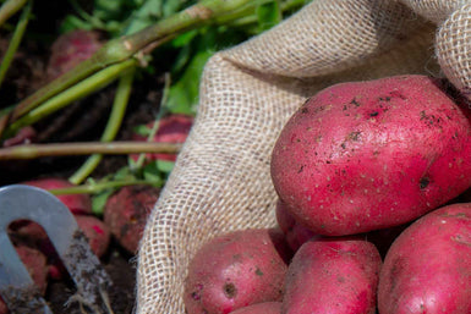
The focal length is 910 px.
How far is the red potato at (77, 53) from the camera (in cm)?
80.3
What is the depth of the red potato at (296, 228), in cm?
54.4
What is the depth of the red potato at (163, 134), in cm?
73.7
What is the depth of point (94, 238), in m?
0.68
